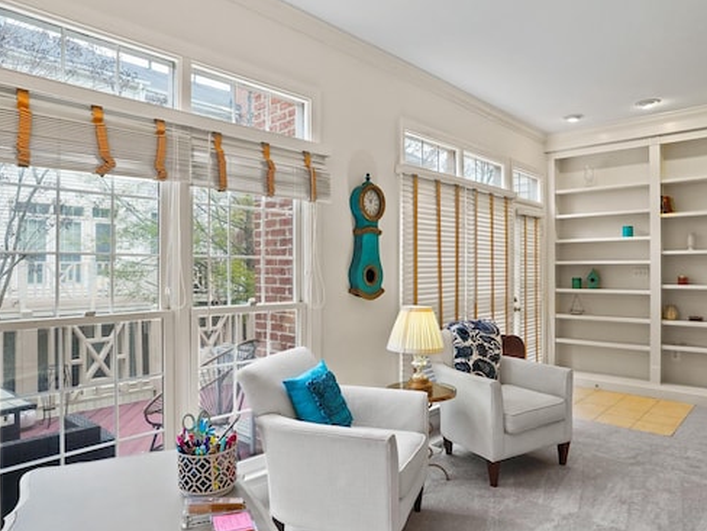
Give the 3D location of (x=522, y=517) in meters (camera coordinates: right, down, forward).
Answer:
(0.89, 1.32, 2.57)

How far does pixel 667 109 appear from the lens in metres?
4.83

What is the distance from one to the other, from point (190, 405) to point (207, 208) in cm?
101

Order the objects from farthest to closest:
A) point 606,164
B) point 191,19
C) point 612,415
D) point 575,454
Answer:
1. point 606,164
2. point 612,415
3. point 575,454
4. point 191,19

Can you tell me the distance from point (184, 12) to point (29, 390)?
1.87m

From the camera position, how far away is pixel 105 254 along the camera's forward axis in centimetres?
227

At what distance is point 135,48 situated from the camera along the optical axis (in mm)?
2352

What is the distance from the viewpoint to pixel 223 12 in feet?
8.62

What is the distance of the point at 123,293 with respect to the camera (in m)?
2.32

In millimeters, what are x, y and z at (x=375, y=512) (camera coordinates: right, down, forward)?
(95, 1031, 2050)

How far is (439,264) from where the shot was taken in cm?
401

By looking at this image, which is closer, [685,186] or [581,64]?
[581,64]

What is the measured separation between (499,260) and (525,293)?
0.78m

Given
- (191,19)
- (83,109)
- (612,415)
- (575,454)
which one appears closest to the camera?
(83,109)

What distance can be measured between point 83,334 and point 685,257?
5.56 meters

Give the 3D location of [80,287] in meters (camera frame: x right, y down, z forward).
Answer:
(-1.20, 0.10, 2.19)

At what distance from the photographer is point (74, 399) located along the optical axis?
2.16m

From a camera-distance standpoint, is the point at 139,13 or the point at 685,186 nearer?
the point at 139,13

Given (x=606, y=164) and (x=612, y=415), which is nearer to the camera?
(x=612, y=415)

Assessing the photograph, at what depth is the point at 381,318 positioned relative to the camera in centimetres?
352

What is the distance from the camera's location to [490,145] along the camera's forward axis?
4.75 metres

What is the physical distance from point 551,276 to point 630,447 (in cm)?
258

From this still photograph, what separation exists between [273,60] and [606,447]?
3.49 metres
